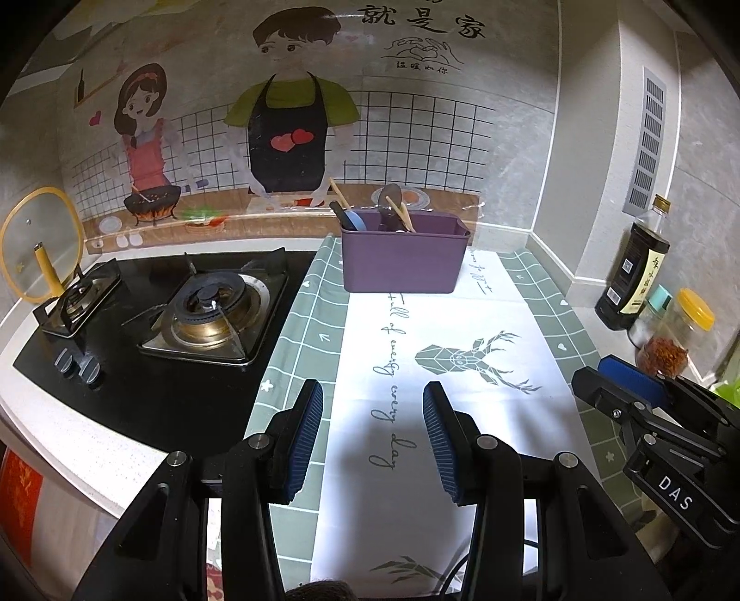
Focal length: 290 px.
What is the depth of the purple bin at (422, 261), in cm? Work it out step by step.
Actual size ~ 18.0 cm
Edge pixels: (342, 250), (464, 252)
Apparent size = sqrt((464 - 342)**2 + (252 - 250)**2) = 122 px
Depth = focal length * actual size / apparent size = 290 * 18.0 / 122 = 42.8 cm
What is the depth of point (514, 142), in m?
0.448
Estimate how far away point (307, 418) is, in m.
0.094
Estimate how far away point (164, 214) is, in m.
0.547
